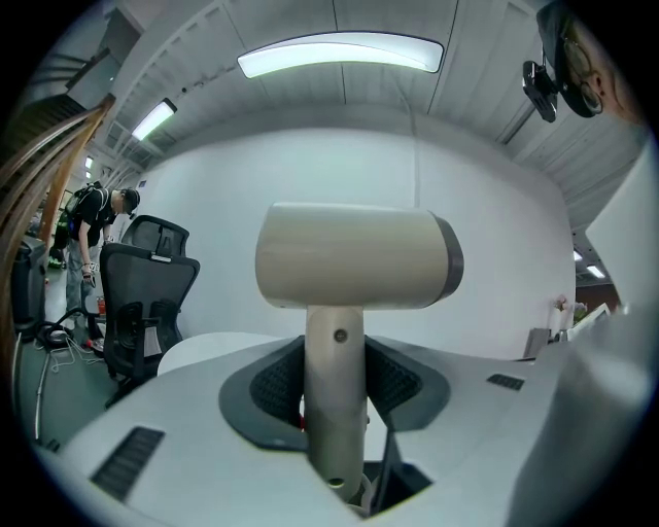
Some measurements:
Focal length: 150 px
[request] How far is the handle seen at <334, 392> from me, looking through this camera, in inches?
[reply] Roughly 2.7 in from the viewpoint.
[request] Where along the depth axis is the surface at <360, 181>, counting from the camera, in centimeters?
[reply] Close to 85.9 cm.
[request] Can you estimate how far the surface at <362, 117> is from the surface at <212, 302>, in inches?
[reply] Best guess: 69.5 in.
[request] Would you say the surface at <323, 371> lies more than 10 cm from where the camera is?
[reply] No
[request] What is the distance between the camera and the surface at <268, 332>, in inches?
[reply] The camera is 30.4 in from the surface at <268, 332>.
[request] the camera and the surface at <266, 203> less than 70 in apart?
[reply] Yes
